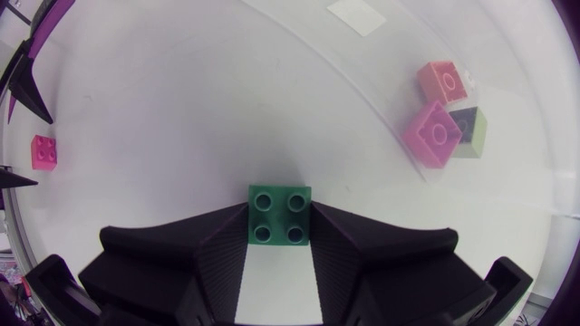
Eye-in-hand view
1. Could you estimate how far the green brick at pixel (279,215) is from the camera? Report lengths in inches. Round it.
4
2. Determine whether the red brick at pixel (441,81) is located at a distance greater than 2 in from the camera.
yep
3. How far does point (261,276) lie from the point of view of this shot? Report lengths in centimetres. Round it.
11
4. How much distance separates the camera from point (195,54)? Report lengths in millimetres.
128
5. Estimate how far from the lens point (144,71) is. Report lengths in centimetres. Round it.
13
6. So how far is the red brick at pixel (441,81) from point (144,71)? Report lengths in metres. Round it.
0.22
